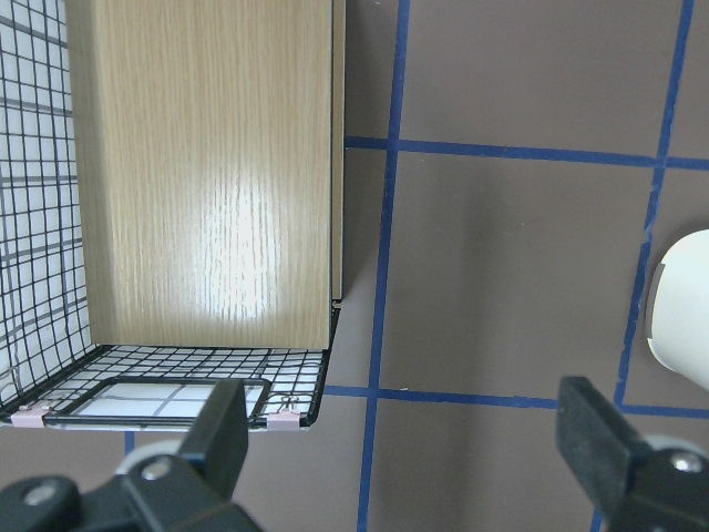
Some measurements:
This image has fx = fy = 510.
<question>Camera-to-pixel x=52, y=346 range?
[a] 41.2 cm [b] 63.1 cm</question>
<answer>a</answer>
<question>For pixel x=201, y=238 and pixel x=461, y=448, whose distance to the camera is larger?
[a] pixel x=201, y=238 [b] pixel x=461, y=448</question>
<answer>b</answer>
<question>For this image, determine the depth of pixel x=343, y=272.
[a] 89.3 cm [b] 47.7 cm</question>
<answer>b</answer>
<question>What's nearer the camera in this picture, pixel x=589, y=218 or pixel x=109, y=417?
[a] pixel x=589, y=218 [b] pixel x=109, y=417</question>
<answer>b</answer>
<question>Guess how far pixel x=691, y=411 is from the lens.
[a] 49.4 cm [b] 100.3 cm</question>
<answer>a</answer>
